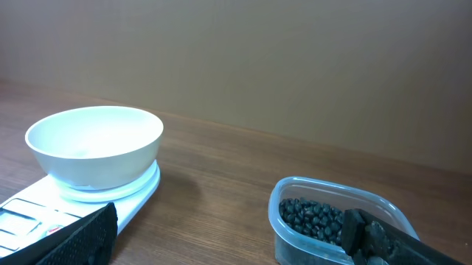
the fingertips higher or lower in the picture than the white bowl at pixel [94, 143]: Lower.
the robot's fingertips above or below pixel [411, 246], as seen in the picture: Above.
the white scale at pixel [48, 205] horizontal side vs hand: Left.
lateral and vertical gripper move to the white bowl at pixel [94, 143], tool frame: Left 232 millimeters; down 108 millimeters.
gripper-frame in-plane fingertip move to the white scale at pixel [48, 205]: Left 235 millimeters; down 137 millimeters.
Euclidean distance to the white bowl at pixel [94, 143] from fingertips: 376 millimeters.
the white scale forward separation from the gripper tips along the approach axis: 159 millimeters.
